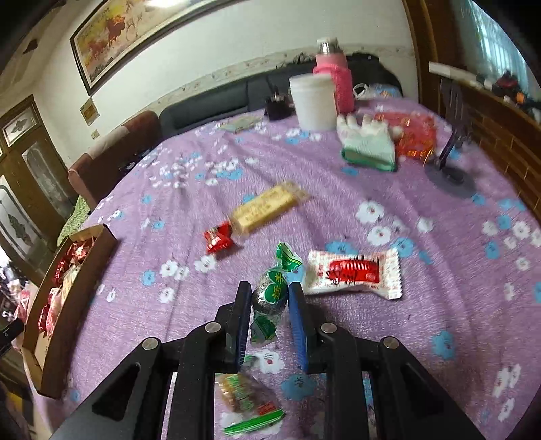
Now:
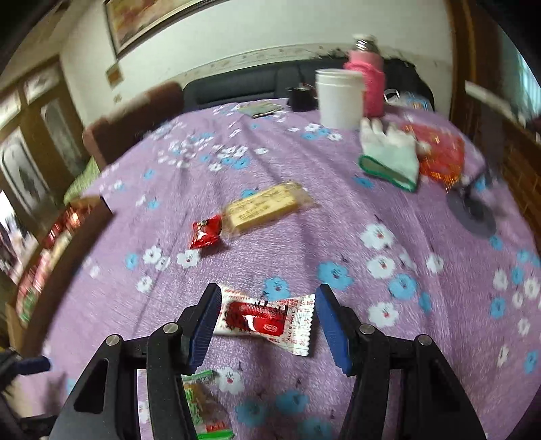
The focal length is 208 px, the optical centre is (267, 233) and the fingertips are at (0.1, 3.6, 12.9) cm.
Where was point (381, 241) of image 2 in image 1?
[374, 215]
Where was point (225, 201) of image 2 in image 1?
[229, 209]
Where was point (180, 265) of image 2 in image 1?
[199, 271]
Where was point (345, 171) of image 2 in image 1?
[331, 165]
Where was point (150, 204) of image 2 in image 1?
[155, 225]
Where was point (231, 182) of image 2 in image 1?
[230, 191]
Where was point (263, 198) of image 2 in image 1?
[263, 199]
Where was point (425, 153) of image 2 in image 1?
[399, 136]
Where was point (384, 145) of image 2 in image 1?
[361, 136]
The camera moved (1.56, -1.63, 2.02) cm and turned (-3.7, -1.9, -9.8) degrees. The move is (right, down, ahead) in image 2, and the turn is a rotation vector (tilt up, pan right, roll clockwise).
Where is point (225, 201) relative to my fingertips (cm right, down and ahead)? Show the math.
In image 1: (229, 209)
Lens distortion: small
Corrected for the turn = (229, 209) rotated by (3.7, 1.9, 9.8) degrees = (241, 190)
Parallax in x = 241 - 225 = 16 px
Pixels from centre = 241 - 267 = -26 px
Depth = (focal length * move right - pixels from centre * move ahead) / parallax = (208 * 1.56 - (-26) * 2.02) / 16 = (324.48 - (-52.52)) / 16 = 377 / 16 = 23.6 cm
Right of the camera = (x - centre x) * depth / focal length = (225 - 267) * 23.6 / 208 = -4.8 cm
Down from the camera = (y - centre y) * depth / focal length = (201 - 233) * 23.6 / 208 = -3.6 cm
Offset = (right, down, depth) - fingertips = (-4.8, -3.6, 23.6) - (0.1, 3.6, 12.9) = (-4.9, -7.2, 10.7) cm
Would the fingertips close on that exact spot? no
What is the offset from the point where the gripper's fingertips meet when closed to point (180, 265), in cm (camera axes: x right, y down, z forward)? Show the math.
In image 1: (199, 271)
Lens distortion: too large to triangulate
Estimated depth ~ 17.9 cm
Right of the camera ~ -8.1 cm
Down from the camera ~ 3.0 cm
Offset = (right, down, depth) - fingertips = (-8.1, 3.0, 17.9) - (0.1, 3.6, 12.9) = (-8.2, -0.6, 5.0) cm
Would the fingertips close on that exact spot? no
